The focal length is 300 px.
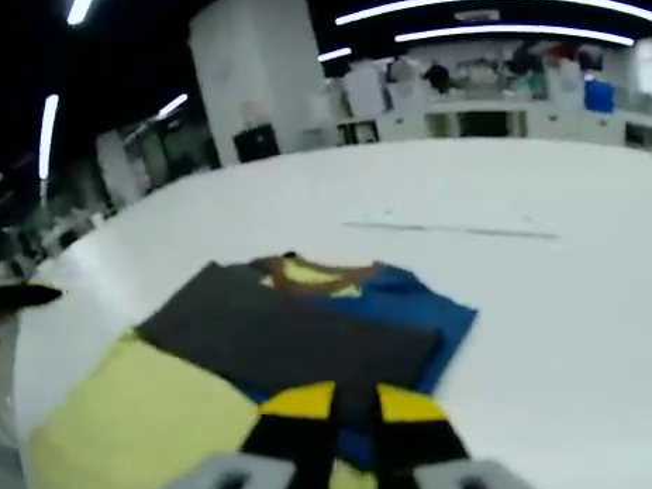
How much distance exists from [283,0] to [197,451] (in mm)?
3547

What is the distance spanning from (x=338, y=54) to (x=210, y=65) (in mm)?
3169

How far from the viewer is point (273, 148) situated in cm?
258.7

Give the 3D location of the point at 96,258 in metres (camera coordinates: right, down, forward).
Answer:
(-0.708, 0.038, 0.707)

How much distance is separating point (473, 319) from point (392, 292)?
80 mm

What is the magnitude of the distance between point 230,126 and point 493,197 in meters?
2.926

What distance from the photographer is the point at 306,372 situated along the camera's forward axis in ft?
0.660

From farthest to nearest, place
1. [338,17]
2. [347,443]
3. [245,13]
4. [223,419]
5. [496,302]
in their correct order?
1. [338,17]
2. [245,13]
3. [496,302]
4. [223,419]
5. [347,443]

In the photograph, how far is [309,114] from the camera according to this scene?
2.897 meters

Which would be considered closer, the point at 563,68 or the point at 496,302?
the point at 496,302

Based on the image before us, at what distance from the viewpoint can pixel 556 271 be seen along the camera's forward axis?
0.225m

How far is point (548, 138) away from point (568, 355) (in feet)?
7.018

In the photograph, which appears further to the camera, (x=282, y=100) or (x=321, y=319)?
(x=282, y=100)

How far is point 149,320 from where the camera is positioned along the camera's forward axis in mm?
307

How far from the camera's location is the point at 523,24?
11.903 feet

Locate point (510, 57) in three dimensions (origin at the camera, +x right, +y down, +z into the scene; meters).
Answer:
(3.742, -3.985, 4.361)

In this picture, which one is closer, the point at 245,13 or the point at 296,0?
the point at 245,13

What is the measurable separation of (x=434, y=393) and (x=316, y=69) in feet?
11.305

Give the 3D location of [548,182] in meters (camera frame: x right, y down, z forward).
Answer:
(0.391, -0.114, 0.408)

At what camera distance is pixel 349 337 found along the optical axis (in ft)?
0.728

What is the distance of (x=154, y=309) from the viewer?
1.173ft

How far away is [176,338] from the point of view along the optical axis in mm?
272

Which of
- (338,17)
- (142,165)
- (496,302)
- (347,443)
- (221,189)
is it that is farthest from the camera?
(142,165)
